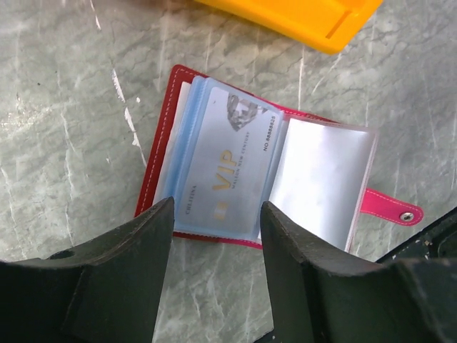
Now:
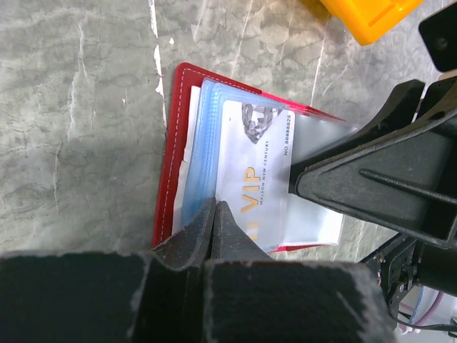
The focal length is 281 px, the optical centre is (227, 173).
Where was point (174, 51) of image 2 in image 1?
[142, 107]
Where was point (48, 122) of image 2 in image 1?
[55, 191]
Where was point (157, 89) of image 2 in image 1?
[133, 143]
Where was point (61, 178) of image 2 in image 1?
[72, 227]
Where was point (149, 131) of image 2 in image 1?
[134, 177]
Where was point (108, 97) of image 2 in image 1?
[94, 161]
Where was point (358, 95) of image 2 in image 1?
[363, 79]
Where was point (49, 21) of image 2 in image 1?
[40, 120]
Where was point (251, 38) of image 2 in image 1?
[216, 69]
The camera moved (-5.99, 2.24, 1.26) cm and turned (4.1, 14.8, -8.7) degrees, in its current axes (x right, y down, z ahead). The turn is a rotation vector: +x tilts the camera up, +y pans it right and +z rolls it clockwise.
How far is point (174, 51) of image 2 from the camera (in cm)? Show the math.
Match in image 1: (142, 107)
Lens distortion: small
Without the rotation = (142, 107) rotated by (-4.1, -14.8, 8.7) degrees = (68, 102)
Disparity in x = 68 - 174 = -106 px
Pixels from centre = 68 - 227 = -159 px
Depth = (focal length * move right - pixels from centre * move ahead) / disparity = (281 * (-5.99) - (-159) * 1.26) / (-106) = (-1683.19 - (-200.34)) / (-106) = -1482.85 / (-106) = 14.0 cm
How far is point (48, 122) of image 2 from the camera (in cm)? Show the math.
Match in image 1: (55, 191)
Lens distortion: small
Without the rotation = (55, 191) rotated by (-4.1, -14.8, 8.7) degrees = (-70, 179)
Disparity in x = -70 - 48 = -118 px
Pixels from centre = -70 - 227 = -297 px
Depth = (focal length * move right - pixels from centre * move ahead) / disparity = (281 * (-5.99) - (-297) * 1.26) / (-118) = (-1683.19 - (-374.22)) / (-118) = -1308.97 / (-118) = 11.1 cm
